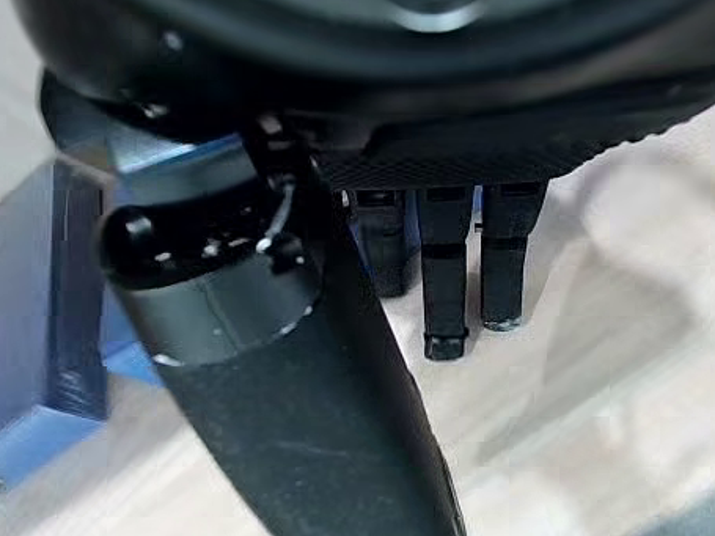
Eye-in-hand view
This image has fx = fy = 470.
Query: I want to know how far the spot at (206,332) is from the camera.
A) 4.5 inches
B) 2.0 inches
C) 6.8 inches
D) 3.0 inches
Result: B
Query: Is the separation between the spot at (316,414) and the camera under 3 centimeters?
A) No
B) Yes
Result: A
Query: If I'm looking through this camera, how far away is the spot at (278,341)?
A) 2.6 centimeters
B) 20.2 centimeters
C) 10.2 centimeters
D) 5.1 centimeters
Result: D
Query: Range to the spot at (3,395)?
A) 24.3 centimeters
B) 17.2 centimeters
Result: A
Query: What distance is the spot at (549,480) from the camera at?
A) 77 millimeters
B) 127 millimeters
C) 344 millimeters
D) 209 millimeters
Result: B
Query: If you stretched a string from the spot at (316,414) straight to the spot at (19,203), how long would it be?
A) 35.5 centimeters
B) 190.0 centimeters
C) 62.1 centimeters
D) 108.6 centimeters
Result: A
